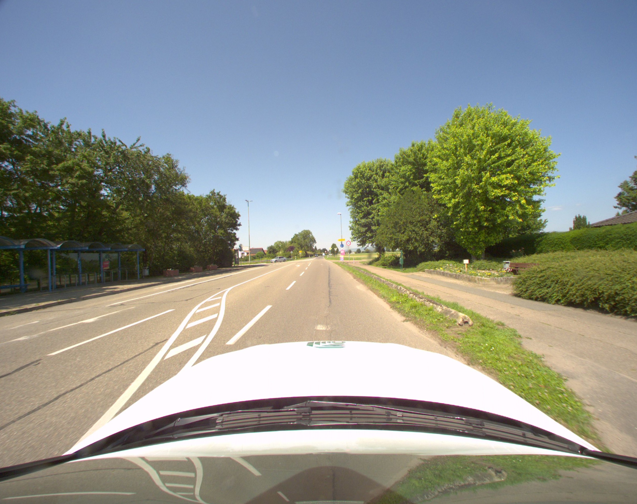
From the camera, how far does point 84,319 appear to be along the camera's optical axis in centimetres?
661

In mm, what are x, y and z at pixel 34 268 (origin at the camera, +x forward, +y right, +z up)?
(14024, -16994, -1052)

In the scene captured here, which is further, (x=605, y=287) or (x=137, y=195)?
(x=137, y=195)

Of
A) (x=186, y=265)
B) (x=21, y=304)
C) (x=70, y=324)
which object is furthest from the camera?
(x=186, y=265)

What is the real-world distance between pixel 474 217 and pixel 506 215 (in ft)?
6.44

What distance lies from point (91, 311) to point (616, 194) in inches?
1659

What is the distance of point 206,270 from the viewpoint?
2747 centimetres

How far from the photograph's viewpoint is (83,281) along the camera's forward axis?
53.8ft

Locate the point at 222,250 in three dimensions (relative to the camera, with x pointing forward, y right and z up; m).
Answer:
(35.52, -14.95, 0.03)

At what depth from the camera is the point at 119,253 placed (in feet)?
61.8

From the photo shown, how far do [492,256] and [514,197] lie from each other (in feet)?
24.9

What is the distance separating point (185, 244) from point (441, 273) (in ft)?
89.4

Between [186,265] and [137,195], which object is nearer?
[137,195]

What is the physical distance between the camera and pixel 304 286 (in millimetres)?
10627

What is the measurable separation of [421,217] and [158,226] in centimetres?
2492

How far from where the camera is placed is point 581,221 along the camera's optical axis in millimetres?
17472

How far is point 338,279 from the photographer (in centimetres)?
1337

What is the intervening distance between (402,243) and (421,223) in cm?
232

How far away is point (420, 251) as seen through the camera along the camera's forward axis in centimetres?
2051

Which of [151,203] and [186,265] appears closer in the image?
[151,203]

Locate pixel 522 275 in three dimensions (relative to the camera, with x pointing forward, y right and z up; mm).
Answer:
(7951, 6647, -799)

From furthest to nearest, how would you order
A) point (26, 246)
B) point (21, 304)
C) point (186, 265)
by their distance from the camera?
point (186, 265) → point (26, 246) → point (21, 304)

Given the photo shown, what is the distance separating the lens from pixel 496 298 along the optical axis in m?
7.53
